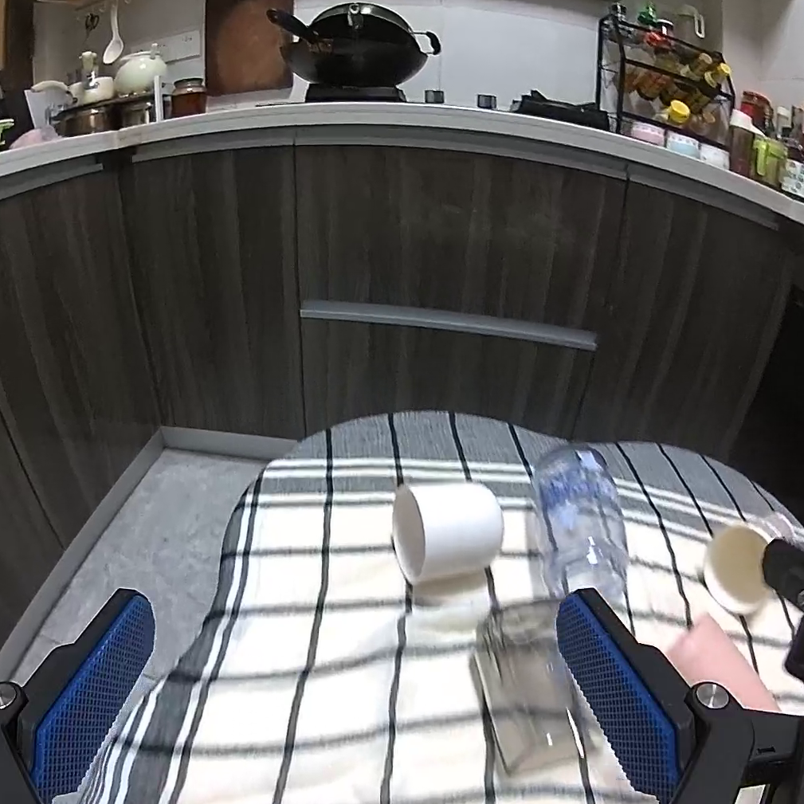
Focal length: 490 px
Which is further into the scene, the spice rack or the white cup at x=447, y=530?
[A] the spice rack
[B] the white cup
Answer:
[A] the spice rack
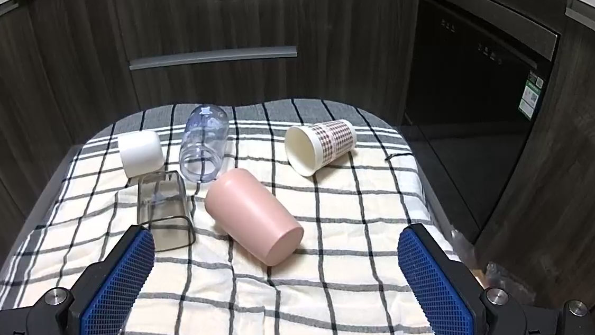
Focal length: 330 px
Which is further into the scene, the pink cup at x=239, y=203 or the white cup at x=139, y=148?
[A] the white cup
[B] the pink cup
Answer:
[A] the white cup
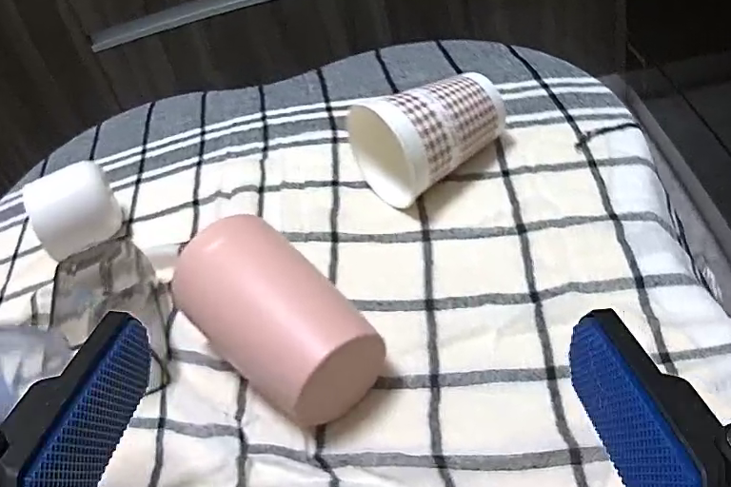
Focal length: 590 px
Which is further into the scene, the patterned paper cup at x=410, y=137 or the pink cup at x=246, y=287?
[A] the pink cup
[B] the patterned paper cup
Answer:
[B] the patterned paper cup
